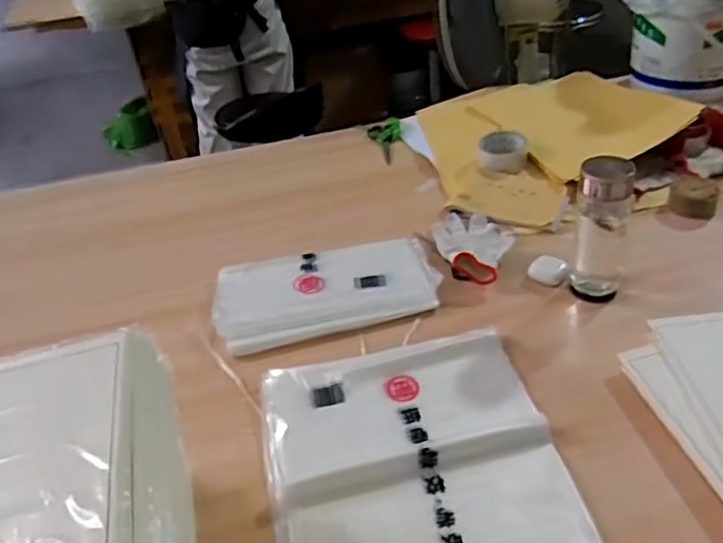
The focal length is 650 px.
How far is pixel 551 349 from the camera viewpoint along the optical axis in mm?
805

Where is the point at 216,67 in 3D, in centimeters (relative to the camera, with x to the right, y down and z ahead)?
(-50.7, -71.2, 228.9)

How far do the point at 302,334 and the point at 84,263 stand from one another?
1.583ft

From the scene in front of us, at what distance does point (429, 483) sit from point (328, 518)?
109 millimetres

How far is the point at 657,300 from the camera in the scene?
865 millimetres

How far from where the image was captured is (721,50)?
4.052 feet

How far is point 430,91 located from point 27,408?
101.60 inches

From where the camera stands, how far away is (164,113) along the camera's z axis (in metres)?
2.688

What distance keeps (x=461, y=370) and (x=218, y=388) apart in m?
0.302

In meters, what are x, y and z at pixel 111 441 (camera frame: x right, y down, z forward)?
(-0.176, 0.120, 0.465)

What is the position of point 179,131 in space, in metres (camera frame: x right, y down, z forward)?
(-0.754, -0.581, 2.731)

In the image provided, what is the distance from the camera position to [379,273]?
0.942m

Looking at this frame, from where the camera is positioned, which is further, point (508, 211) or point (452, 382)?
point (508, 211)

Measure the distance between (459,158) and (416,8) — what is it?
1.605 m

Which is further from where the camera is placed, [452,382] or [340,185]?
[340,185]

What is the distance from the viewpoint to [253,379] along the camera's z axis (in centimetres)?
81.2

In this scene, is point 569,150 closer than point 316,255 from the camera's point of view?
No

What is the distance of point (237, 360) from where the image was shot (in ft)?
2.788

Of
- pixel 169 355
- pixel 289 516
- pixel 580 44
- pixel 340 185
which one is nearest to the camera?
pixel 289 516

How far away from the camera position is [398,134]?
1332mm

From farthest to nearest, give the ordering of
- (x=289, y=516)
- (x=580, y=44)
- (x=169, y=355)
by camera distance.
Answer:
1. (x=580, y=44)
2. (x=169, y=355)
3. (x=289, y=516)

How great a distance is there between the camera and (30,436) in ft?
1.562

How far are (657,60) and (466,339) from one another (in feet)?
2.725
